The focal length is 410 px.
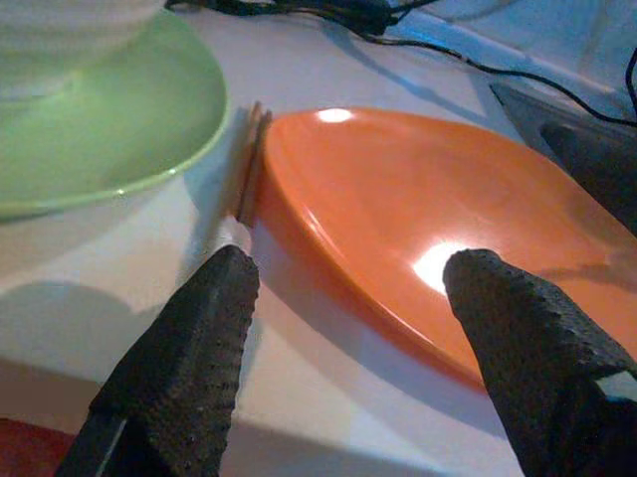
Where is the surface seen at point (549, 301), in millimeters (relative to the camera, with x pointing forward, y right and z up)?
(72, 41, -11)

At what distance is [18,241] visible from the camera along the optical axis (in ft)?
0.43

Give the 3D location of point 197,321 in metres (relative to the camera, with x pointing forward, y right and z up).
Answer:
(0.069, -0.021, -0.014)

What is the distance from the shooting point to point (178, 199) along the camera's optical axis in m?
0.17

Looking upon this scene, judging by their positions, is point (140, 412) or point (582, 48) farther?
point (582, 48)

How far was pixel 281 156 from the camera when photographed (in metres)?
0.18

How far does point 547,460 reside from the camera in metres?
0.07

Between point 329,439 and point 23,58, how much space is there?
0.549ft

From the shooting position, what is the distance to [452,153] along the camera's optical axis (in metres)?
0.27

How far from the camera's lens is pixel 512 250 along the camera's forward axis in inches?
8.73

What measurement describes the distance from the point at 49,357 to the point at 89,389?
14mm

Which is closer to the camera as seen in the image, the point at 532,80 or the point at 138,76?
the point at 138,76

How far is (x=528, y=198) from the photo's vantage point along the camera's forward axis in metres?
0.27

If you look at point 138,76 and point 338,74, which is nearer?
point 138,76

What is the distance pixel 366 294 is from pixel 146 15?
15.0cm

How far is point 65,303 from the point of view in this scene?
4.75 inches

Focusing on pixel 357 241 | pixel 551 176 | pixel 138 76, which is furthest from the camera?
pixel 551 176

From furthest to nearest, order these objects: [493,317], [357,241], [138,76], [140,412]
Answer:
[138,76] → [357,241] → [493,317] → [140,412]

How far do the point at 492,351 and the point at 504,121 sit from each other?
1.280 feet

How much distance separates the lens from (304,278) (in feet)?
0.53

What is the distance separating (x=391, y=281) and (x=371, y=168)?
8.6cm

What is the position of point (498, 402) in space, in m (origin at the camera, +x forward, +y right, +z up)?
(0.080, 0.035, -0.033)

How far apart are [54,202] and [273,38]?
303 millimetres
